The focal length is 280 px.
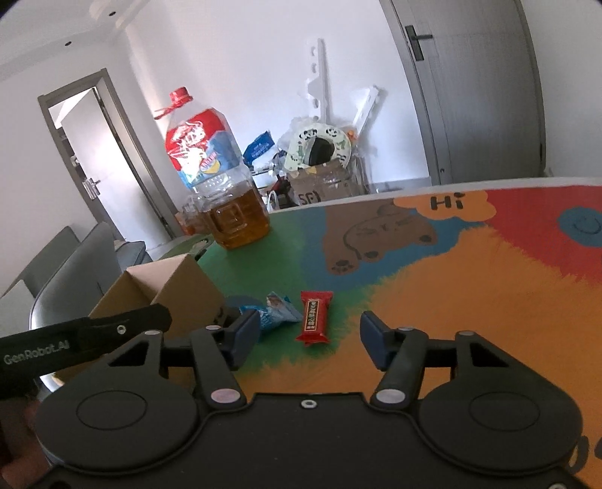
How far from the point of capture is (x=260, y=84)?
5.652 feet

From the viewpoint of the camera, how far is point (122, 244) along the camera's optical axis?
1594 mm

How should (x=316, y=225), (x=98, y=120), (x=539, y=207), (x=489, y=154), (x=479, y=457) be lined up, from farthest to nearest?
(x=98, y=120)
(x=489, y=154)
(x=316, y=225)
(x=539, y=207)
(x=479, y=457)

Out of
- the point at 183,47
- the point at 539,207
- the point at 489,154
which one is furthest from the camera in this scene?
the point at 183,47

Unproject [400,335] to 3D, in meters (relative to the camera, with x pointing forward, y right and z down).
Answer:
(0.091, 0.032, 0.031)

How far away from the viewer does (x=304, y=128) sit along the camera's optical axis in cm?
148.2

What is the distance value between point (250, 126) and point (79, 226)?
1.646 metres

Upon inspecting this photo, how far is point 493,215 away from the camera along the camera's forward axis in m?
0.315

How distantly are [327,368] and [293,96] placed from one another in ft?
6.146

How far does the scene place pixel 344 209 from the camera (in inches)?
18.52

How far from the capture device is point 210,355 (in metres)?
0.074

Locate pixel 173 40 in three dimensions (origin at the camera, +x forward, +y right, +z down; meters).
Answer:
(1.633, -1.120, -1.708)

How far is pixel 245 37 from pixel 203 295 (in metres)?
1.964

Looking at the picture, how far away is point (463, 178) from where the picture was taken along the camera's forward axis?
1667 mm

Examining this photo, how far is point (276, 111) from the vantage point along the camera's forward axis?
6.019 ft

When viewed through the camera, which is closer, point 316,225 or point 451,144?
point 316,225

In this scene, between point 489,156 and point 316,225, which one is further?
point 489,156

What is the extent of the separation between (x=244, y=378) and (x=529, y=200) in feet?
1.421

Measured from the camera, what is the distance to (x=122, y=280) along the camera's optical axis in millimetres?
344

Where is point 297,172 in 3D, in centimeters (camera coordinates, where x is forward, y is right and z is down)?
(170.8, -7.6, -46.9)

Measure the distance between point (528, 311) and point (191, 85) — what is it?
247.8 cm

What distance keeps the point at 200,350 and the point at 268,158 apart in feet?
6.731

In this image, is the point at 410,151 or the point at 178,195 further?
the point at 178,195
